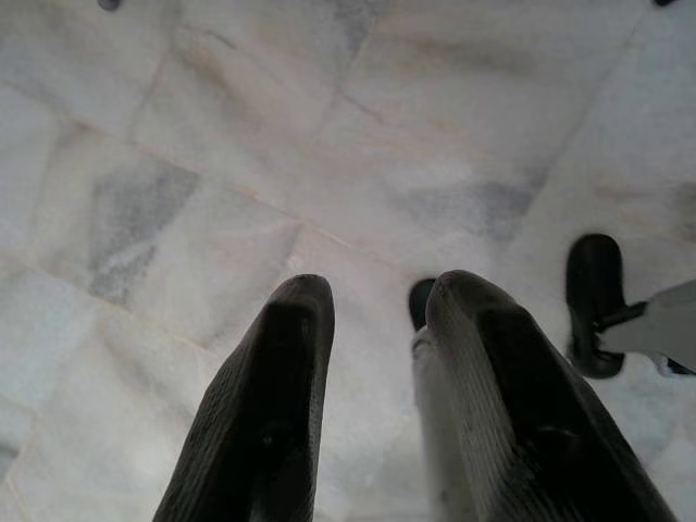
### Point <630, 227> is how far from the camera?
60.6 cm.

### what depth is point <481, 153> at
62.5 cm.

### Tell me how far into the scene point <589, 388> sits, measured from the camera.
6.8 cm.

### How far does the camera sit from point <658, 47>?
59.2 cm.

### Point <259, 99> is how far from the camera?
66.6 cm.

